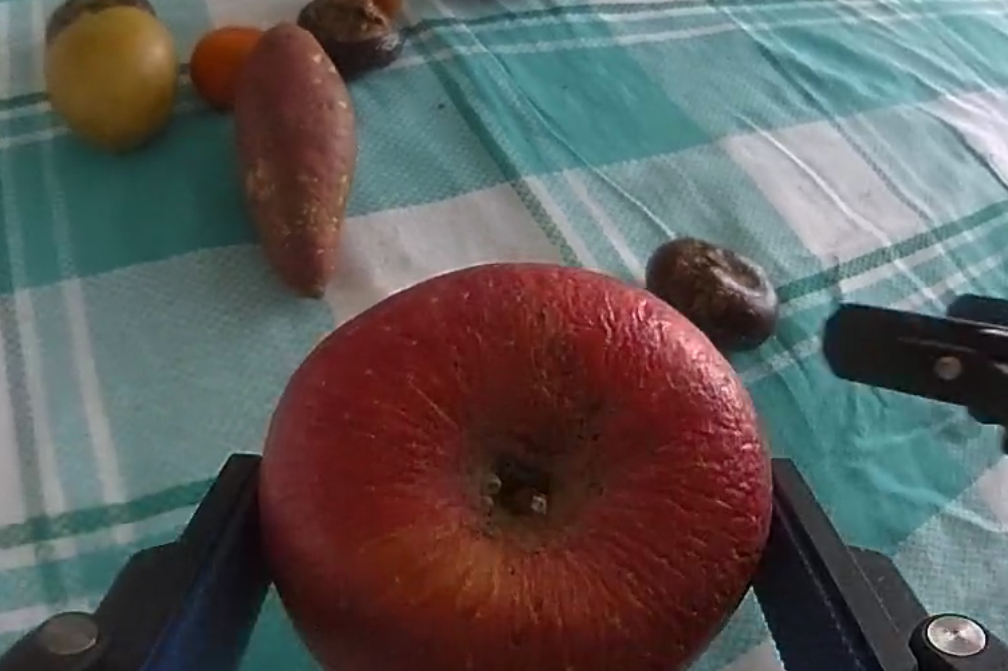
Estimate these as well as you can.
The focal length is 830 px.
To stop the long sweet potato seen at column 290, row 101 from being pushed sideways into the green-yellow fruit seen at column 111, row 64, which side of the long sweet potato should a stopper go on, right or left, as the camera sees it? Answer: Left.
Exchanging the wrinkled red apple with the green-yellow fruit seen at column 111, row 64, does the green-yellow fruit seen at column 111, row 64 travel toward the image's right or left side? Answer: Right.
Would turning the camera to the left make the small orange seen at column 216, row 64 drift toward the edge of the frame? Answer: No.
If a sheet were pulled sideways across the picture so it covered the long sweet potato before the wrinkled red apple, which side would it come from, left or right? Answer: Left.
